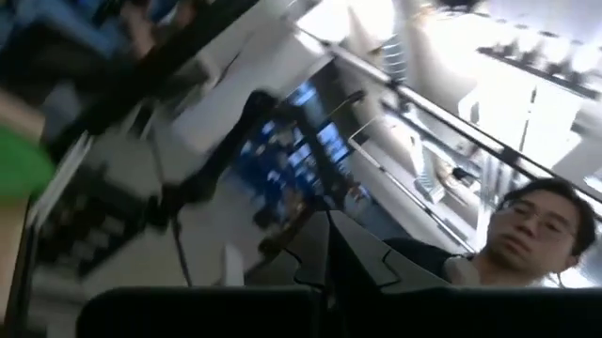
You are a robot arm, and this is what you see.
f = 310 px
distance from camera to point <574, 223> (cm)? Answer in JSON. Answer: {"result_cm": 51.3}
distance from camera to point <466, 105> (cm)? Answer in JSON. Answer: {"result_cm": 317.2}
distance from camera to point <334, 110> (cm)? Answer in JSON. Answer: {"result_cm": 474.6}
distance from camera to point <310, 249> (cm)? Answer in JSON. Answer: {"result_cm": 7.4}
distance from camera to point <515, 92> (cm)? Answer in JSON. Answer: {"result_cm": 264.5}
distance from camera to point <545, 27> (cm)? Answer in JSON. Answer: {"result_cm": 217.9}
